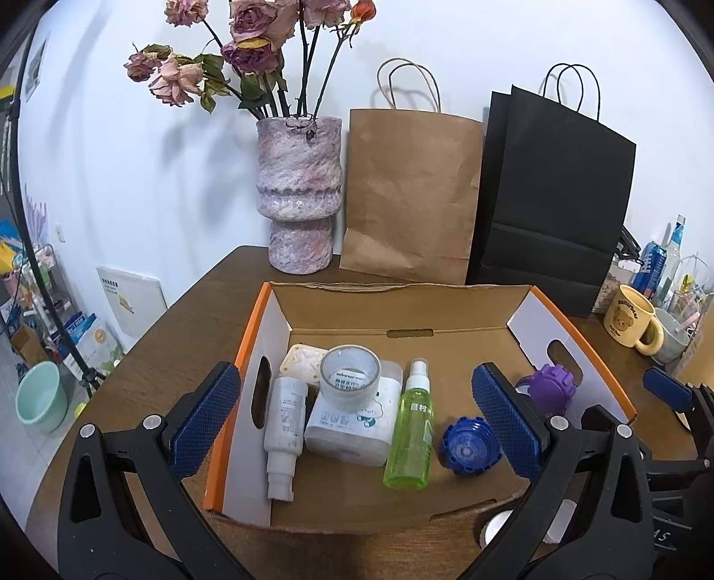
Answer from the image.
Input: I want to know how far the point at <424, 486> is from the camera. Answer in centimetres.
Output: about 14.8 centimetres
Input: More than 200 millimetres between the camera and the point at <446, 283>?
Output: yes
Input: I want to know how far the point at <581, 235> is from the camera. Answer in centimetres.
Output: about 30.8 centimetres
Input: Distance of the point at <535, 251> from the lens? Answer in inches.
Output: about 13.3 inches
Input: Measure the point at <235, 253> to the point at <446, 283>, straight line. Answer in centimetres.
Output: about 37.6 centimetres
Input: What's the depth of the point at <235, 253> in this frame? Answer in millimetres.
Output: about 480 millimetres
